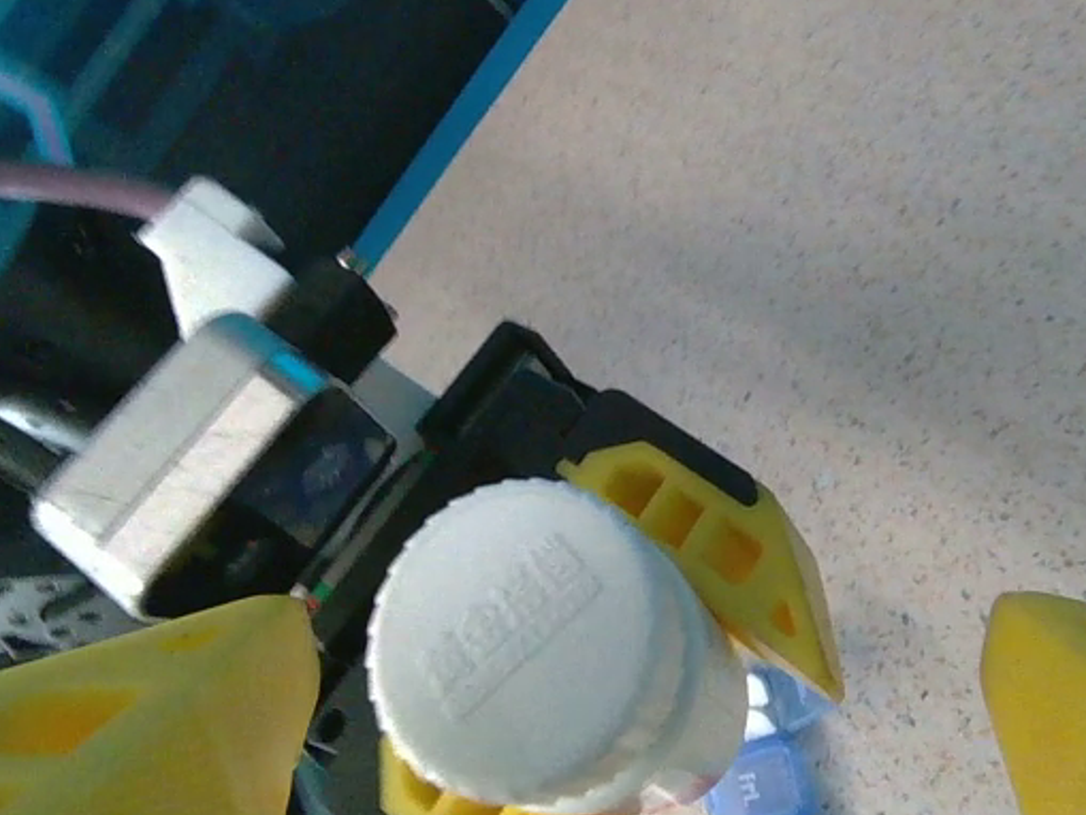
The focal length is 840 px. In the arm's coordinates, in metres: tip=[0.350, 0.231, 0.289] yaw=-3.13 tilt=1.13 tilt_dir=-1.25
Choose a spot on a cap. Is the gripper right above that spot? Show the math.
Cap: at (525, 670)
Where the gripper would land: (1083, 792)
Error right in the picture ≈ -0.019 m
Error up in the picture ≈ -0.002 m
Picture right, in the arm's axes = (cos(yaw), sin(yaw)) = (cos(-3.13), sin(-3.13)) = (-1.000, -0.012)
Picture up, in the arm's axes = (-sin(yaw), cos(yaw)) = (0.012, -1.000)
Move = error right × picture right + error up × picture up = -0.019 × (-1.000, -0.012) + (-0.002) × (0.012, -1.000) = (0.019, 0.002) m
Target = tip + move = (0.350, 0.231) + (0.019, 0.002) = (0.369, 0.233) m
Distance to move = √(0.019² + 0.002²) = 0.019 m
Lined up (within 0.02 m)? 0.019 < 0.02, so yes
